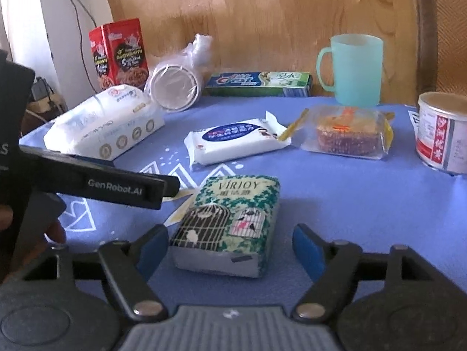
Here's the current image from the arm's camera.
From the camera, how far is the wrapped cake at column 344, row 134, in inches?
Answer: 9.2 in.
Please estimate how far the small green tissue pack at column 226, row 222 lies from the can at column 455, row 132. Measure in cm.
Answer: 20.0 cm.
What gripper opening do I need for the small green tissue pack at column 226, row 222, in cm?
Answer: 5.8 cm.
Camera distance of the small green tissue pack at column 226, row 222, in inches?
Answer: 6.2 in.
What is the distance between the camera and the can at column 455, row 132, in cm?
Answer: 17.0 cm.
